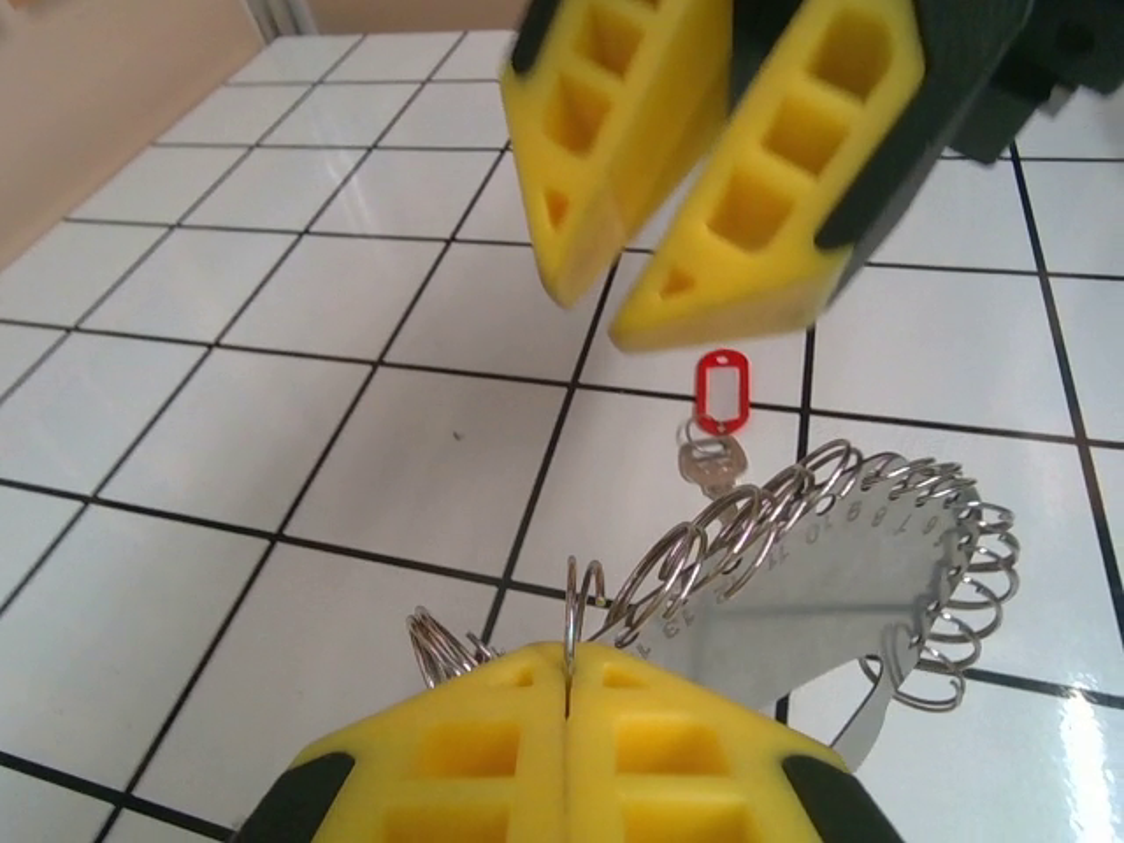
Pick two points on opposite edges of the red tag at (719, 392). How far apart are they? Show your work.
Real size ≈ 2.2 cm
Edges: (696, 392), (749, 392)
Size in the image = 749 − 696 = 53 px
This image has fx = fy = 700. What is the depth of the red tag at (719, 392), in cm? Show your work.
Depth = focal length × real size / size in the image = 700 × 2.2 / 53 = 29.1 cm
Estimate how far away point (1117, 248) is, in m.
0.32
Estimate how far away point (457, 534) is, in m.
0.27
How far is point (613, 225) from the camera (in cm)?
12.7
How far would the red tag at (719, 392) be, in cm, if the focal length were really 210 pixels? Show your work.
Depth = focal length × real size / size in the image = 210 × 2.2 / 53 = 8.7 cm
